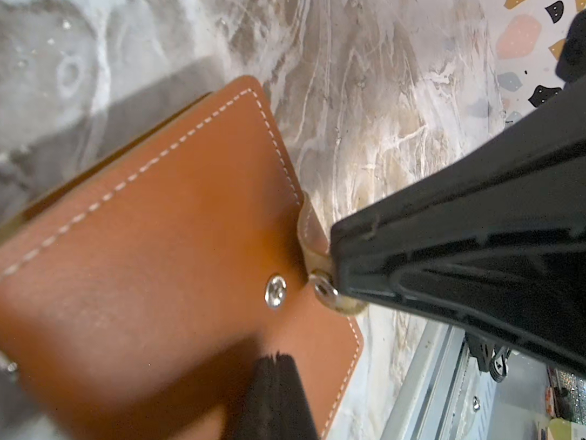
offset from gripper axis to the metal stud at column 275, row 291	0 mm to the right, 15 mm up.
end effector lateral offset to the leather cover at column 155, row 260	24 mm to the left.
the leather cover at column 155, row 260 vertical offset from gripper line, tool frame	39 mm up.
